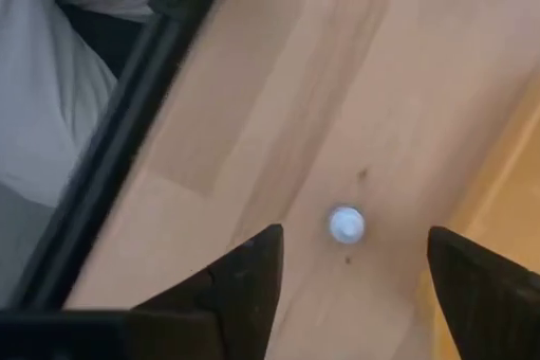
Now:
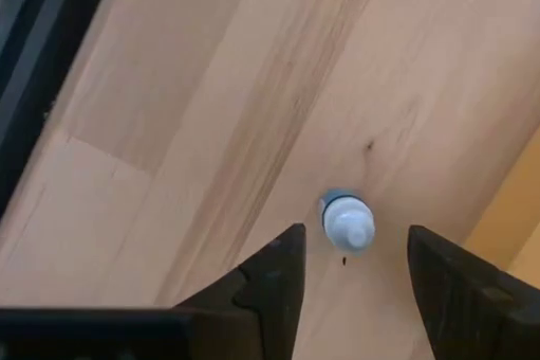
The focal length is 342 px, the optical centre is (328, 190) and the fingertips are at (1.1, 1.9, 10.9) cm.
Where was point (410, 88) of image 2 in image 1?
[390, 131]
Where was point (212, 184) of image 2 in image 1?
[248, 203]
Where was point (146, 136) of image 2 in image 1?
[201, 169]
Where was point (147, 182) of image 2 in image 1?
[201, 202]
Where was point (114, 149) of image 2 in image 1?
[179, 179]
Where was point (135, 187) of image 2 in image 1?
[194, 207]
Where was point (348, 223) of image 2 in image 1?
[344, 225]
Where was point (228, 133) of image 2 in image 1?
[260, 167]
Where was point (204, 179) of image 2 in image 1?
[242, 199]
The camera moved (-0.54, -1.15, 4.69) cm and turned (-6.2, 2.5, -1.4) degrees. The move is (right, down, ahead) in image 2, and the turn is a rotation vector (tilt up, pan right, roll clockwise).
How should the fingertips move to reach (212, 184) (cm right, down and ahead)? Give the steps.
Match in image 1: (248, 203)
Lens distortion: small
Corrected for the turn = (248, 203) rotated by (6.2, -2.5, 1.4) degrees = (232, 164)
Disparity in x = 232 − 212 = 20 px
Pixels from centre = 232 − 328 = -96 px
Depth = (focal length × move right − pixels from centre × move ahead) ÷ disparity = (342 × (-0.54) − (-96) × 4.69) ÷ 20 = (-184.68 − (-450.24)) ÷ 20 = 265.56 ÷ 20 = 13.3 cm
Right of the camera = (x − centre x) × depth ÷ focal length = (212 − 328) × 13.3 ÷ 342 = -4.5 cm
Down from the camera = (y − centre y) × depth ÷ focal length = (184 − 190) × 13.3 ÷ 342 = -0.2 cm
Offset = (right, down, depth) − fingertips = (-4.5, -0.2, 13.3) − (1.1, 1.9, 10.9) = (-5.6, -2.1, 2.4) cm
Would closing now pinch that exact spot? no
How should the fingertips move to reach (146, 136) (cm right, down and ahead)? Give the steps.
Match in image 1: (201, 169)
Lens distortion: small
Corrected for the turn = (201, 169) rotated by (6.2, -2.5, 1.4) degrees = (183, 127)
Disparity in x = 183 − 146 = 37 px
Pixels from centre = 183 − 328 = -145 px
Depth = (focal length × move right − pixels from centre × move ahead) ÷ disparity = (342 × (-0.54) − (-145) × 4.69) ÷ 37 = (-184.68 − (-680.05)) ÷ 37 = 495.37 ÷ 37 = 13.4 cm
Right of the camera = (x − centre x) × depth ÷ focal length = (146 − 328) × 13.4 ÷ 342 = -7.1 cm
Down from the camera = (y − centre y) × depth ÷ focal length = (136 − 190) × 13.4 ÷ 342 = -2.1 cm
Offset = (right, down, depth) − fingertips = (-7.1, -2.1, 13.4) − (1.1, 1.9, 10.9) = (-8.2, -4.0, 2.5) cm
Would closing now pinch that exact spot? no
